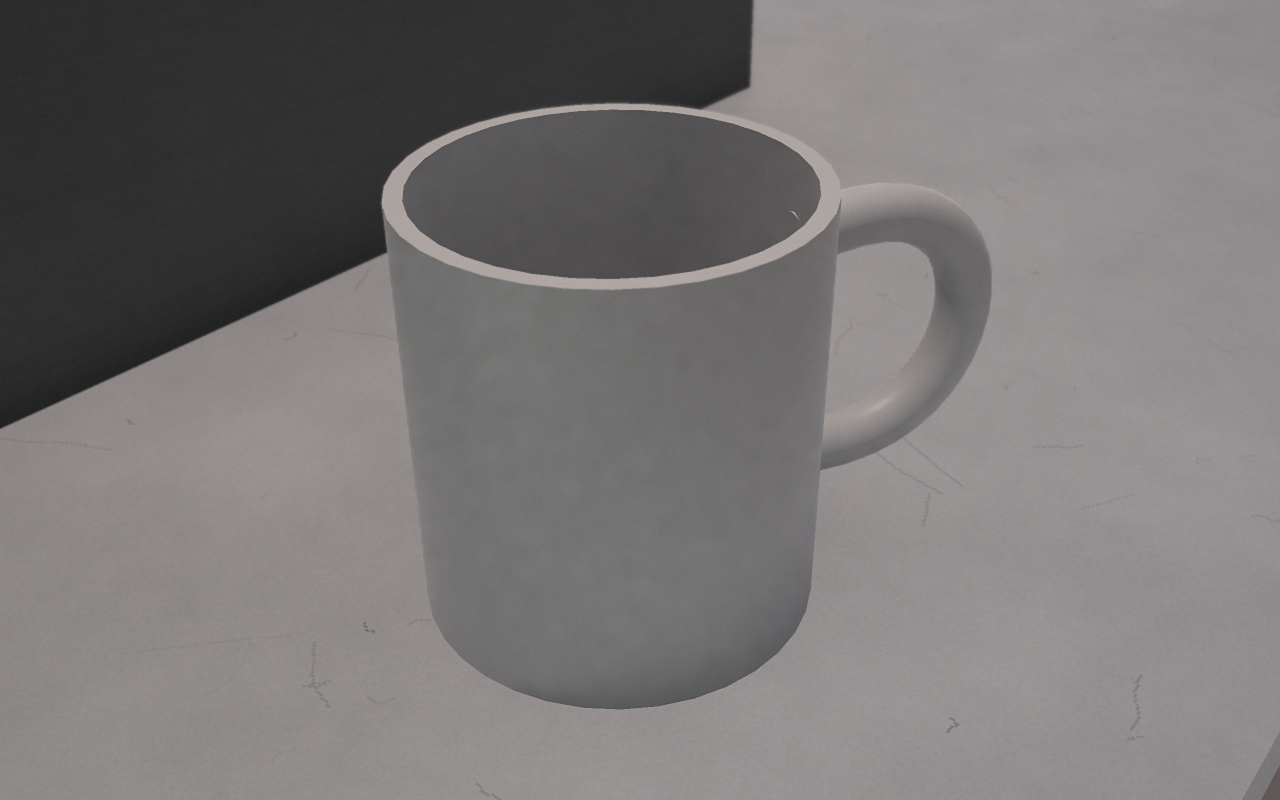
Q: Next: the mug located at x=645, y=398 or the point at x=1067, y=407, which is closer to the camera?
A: the mug located at x=645, y=398
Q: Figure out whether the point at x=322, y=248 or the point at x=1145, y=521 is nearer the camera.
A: the point at x=1145, y=521
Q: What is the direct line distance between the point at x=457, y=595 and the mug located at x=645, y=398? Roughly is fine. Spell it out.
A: five centimetres
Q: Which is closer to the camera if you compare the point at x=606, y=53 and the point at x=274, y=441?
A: the point at x=274, y=441
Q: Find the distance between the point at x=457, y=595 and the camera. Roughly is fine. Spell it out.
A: twenty-two centimetres
